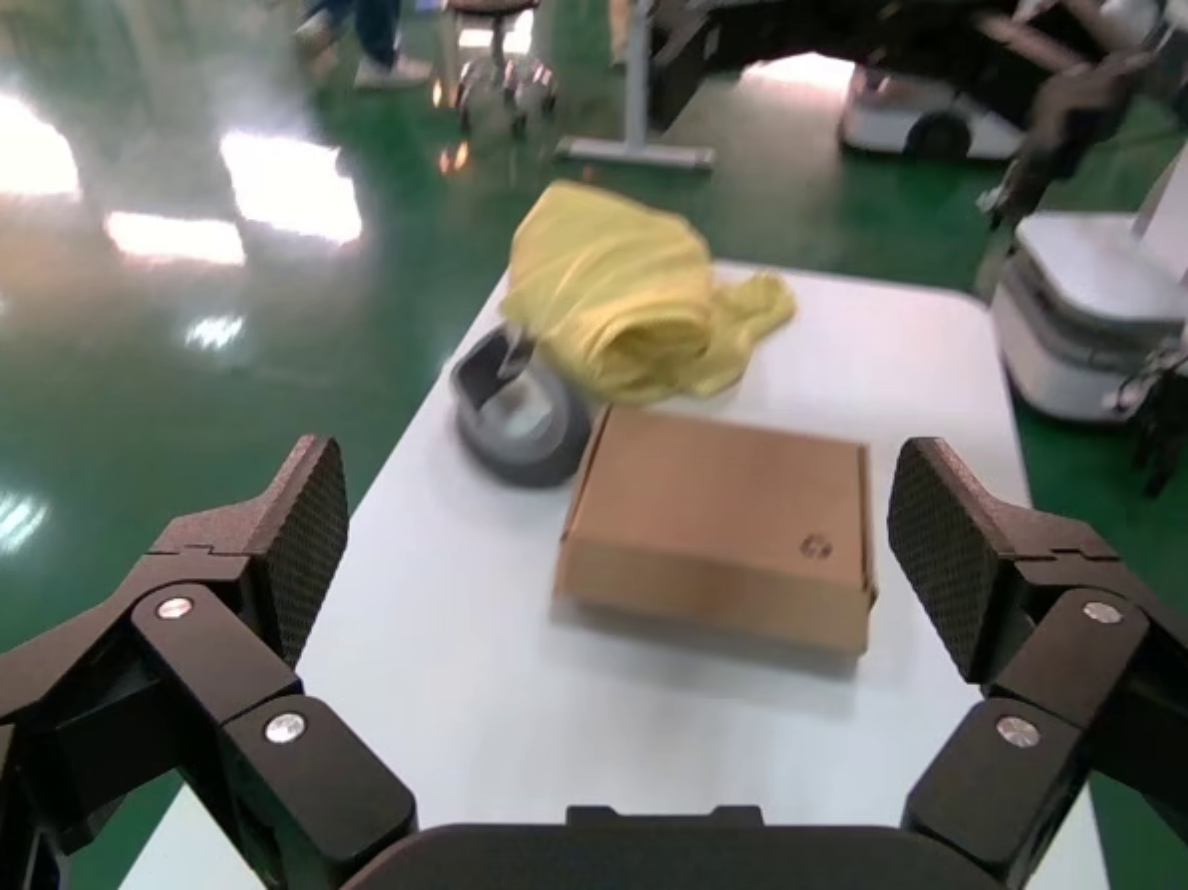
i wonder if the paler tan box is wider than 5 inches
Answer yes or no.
yes
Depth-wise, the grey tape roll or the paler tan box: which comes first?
paler tan box
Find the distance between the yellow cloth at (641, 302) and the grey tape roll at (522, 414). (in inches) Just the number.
8.0
